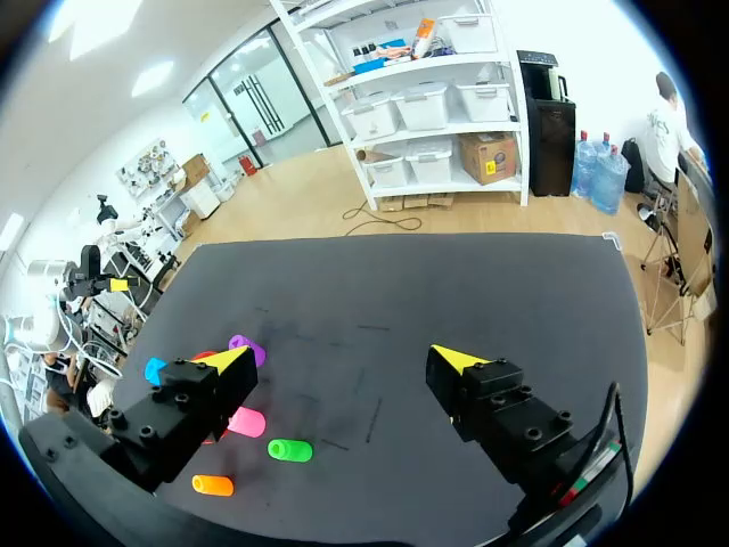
Can you measure the point at (x=510, y=275) to the point at (x=269, y=123) in m? No need to be exact.
4.4
I'd like the distance from the camera to the point at (x=295, y=136). (in m) No need to be exact.
3.6
How much distance separates the camera from the point at (x=371, y=94) in m? No need to be exact.
1.4
How far is the point at (x=272, y=332) from me, looking through this camera in m? No need to be exact.
0.4
What's the distance from my viewpoint to the point at (x=510, y=275) in m? No need to be exact.
0.3
